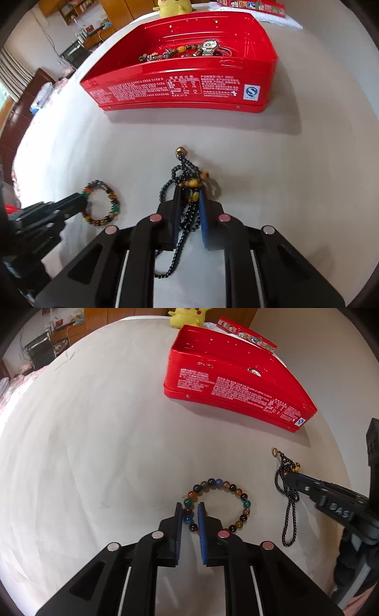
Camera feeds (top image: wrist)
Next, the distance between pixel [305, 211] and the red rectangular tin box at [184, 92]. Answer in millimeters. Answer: 172 mm
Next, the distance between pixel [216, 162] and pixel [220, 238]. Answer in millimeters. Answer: 79 mm
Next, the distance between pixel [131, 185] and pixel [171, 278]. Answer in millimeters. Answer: 105 mm
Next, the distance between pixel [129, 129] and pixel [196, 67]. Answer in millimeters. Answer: 114 mm
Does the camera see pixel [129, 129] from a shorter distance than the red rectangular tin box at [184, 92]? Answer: No
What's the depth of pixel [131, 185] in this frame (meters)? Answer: 0.144 m
